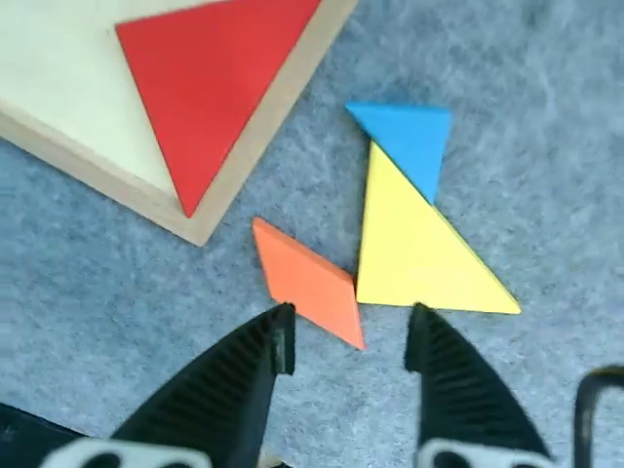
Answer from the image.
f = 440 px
is the camera less than 10 inches away from the light blue triangle seen at (x=409, y=136)
(a) Yes (b) No
Answer: a
Pixel (x=83, y=415) and pixel (x=305, y=185): which one is nearer to the camera?
(a) pixel (x=83, y=415) (b) pixel (x=305, y=185)
Answer: b
Roughly how far is the orange parallelogram seen at (x=312, y=283) from the light blue triangle seen at (x=409, y=136) in the actual scene?
(a) 4.3 inches (b) 1.7 inches (c) 2.7 inches
Answer: c
Depth difference? pixel (x=94, y=412) vs. the yellow triangle seen at (x=419, y=249).
(a) 1.6 inches (b) 2.8 inches
Answer: b
For the orange parallelogram seen at (x=312, y=283) and pixel (x=526, y=47), how much farther from the camera is the first?
(a) 2.2 inches (b) 0.9 inches (c) 1.4 inches
Answer: c
How far back from the lens is pixel (x=470, y=416)?
(a) 3.3 inches (b) 1.9 inches
Answer: a
From where this photo was taken, how far away is pixel (x=252, y=366)?
(a) 3.8 inches (b) 16.6 inches (c) 7.9 inches
Answer: a
Pixel (x=360, y=173) — depth?
(a) 4.0 inches (b) 1.6 inches (c) 6.4 inches (d) 2.5 inches
Answer: c
